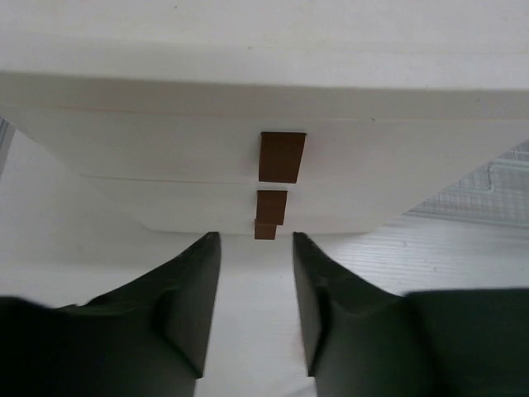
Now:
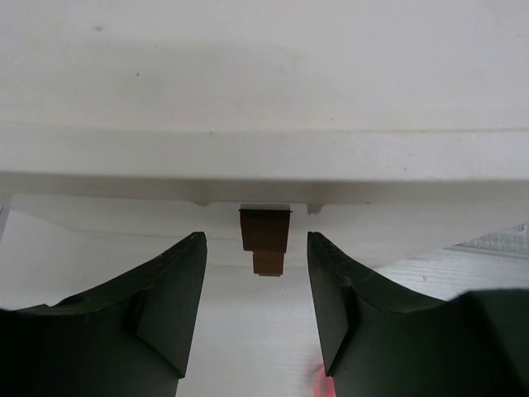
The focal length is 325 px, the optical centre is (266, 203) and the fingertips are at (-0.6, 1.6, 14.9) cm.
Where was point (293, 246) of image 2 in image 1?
[297, 194]
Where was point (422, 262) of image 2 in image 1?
[403, 229]
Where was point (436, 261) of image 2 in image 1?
[415, 228]
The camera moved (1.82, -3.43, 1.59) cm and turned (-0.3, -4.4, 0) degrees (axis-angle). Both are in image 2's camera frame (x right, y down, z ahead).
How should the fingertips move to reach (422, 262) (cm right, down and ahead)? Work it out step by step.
Match in image 1: (403, 229)
Lens distortion: small
With the camera's turn undone = (403, 229) rotated by (0.3, 4.4, 0) degrees = (433, 228)
Shift in y = 228 - 262 = -34 px
Pixels from centre = 228 - 203 = 25 px
Depth = (focal length · move down - pixels from centre · move ahead) / shift = (325 · (-3.43) - 25 · 1.59) / (-34) = (-1114.75 - 39.75) / (-34) = -1154.5 / (-34) = 34.0 cm
Right of the camera ≈ 16.5 cm
Down from the camera ≈ 6.2 cm
From the fingertips = (right, down, depth) - fingertips = (16.5, 6.2, 34.0) - (-0.6, 1.6, 14.9) = (17.1, 4.6, 19.1) cm
Between the fingers? no
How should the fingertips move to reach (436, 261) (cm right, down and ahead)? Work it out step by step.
Match in image 1: (415, 228)
Lens distortion: small
With the camera's turn undone = (415, 228) rotated by (0.3, 4.4, 0) degrees = (446, 227)
Shift in y = 227 - 261 = -34 px
Pixels from centre = 227 - 203 = 24 px
Depth = (focal length · move down - pixels from centre · move ahead) / shift = (325 · (-3.43) - 24 · 1.59) / (-34) = (-1114.75 - 38.16) / (-34) = -1152.91 / (-34) = 33.9 cm
Right of the camera ≈ 18.0 cm
Down from the camera ≈ 6.2 cm
From the fingertips = (right, down, depth) - fingertips = (18.0, 6.2, 33.9) - (-0.6, 1.6, 14.9) = (18.6, 4.6, 19.0) cm
Between the fingers? no
